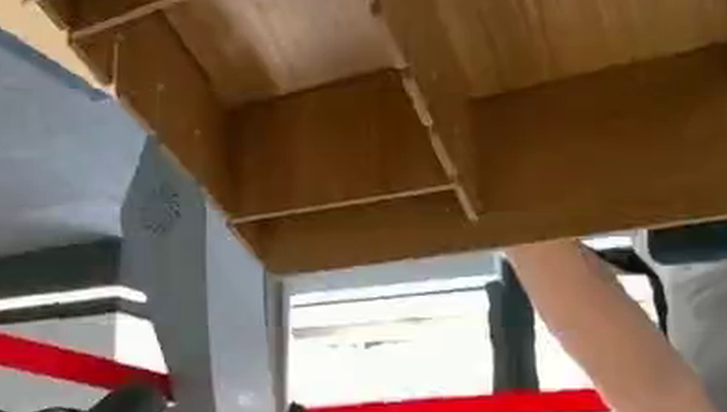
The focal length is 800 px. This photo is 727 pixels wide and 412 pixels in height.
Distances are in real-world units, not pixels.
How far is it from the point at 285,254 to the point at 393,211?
0.051 m

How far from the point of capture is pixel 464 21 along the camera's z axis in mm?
296

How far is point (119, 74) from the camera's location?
27.8 centimetres

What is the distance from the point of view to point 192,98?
319mm

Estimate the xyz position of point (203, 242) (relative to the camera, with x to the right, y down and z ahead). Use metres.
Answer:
(-0.276, 0.064, 1.351)

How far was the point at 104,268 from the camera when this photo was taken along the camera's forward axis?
10.880 feet

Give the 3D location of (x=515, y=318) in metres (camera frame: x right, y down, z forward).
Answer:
(0.662, 0.506, 3.643)

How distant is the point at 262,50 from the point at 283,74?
0.014 meters

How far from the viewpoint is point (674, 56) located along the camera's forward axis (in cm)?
29.9

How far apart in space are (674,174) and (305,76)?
0.139m

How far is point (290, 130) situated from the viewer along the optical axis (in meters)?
0.328

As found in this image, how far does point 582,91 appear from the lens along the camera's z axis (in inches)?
12.13

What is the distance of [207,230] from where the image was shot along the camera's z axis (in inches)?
53.86

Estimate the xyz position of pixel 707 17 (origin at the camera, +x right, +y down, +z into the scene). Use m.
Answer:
(0.112, -0.061, 0.287)

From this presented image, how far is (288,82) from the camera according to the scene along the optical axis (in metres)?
0.328
